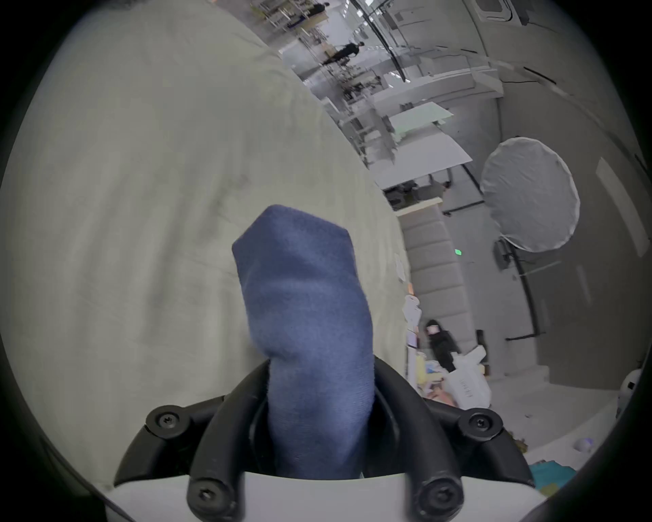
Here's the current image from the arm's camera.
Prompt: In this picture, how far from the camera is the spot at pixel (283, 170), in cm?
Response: approx. 32.0 centimeters

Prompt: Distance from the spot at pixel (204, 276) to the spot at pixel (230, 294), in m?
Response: approx. 0.033 meters

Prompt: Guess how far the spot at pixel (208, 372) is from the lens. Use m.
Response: approx. 0.137 meters

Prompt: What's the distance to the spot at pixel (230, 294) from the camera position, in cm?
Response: approx. 18.4 centimeters

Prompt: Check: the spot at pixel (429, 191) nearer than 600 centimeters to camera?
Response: yes

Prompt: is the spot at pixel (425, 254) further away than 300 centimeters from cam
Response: no

